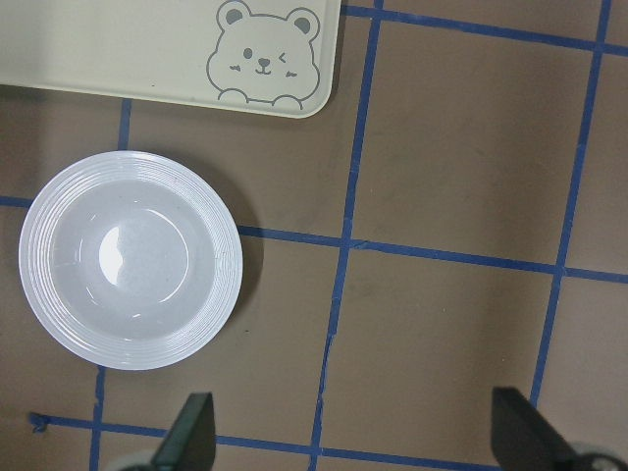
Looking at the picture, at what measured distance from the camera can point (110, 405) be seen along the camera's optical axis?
506mm

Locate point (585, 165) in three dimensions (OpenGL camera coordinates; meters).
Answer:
(0.289, 0.075, -0.488)

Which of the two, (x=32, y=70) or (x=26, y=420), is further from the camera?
(x=26, y=420)

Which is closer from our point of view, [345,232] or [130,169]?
[130,169]

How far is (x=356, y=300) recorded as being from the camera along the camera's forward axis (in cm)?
49.9

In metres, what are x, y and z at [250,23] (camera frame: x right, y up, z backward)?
(-0.066, 0.216, -0.463)

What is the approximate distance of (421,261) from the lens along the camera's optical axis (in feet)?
1.626

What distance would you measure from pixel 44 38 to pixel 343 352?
1.481 feet

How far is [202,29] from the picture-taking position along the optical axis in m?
0.462

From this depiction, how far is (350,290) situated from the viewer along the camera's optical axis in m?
0.498

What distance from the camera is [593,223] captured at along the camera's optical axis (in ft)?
1.625

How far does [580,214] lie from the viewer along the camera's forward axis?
0.494m

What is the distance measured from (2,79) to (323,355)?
0.441 m

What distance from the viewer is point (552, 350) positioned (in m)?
0.510

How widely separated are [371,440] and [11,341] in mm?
413

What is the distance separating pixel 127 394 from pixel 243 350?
139 mm

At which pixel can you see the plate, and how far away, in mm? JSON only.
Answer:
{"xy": [131, 260], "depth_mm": 482}
